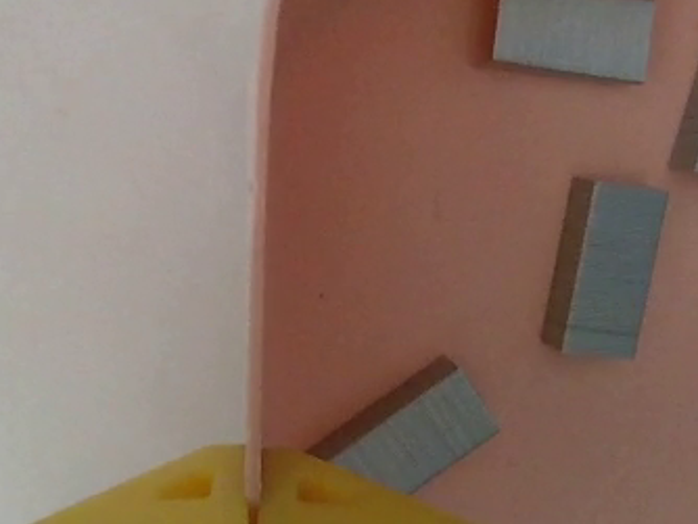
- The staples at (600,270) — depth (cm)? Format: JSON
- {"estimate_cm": 14.2}
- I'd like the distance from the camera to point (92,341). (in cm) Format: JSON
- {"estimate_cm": 15.3}
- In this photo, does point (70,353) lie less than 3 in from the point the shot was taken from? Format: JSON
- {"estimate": false}
